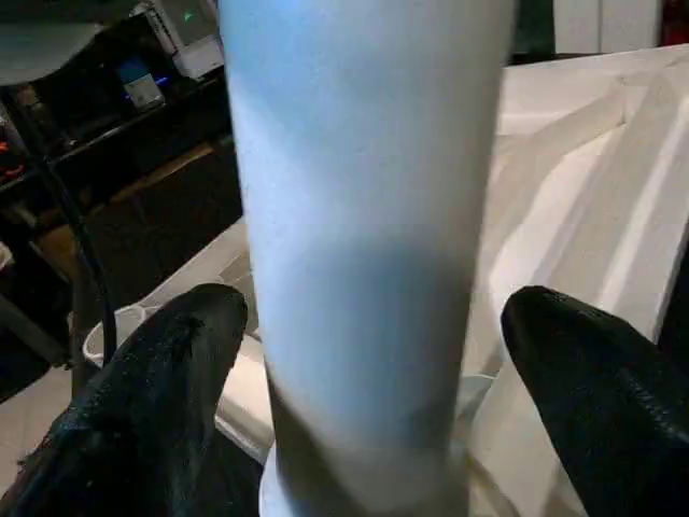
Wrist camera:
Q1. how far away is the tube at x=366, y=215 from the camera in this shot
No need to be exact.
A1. 5 cm.

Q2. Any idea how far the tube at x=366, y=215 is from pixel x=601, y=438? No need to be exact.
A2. 5 cm.

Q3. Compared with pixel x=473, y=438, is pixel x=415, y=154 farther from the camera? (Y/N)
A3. N.

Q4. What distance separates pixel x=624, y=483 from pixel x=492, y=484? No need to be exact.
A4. 14 cm.

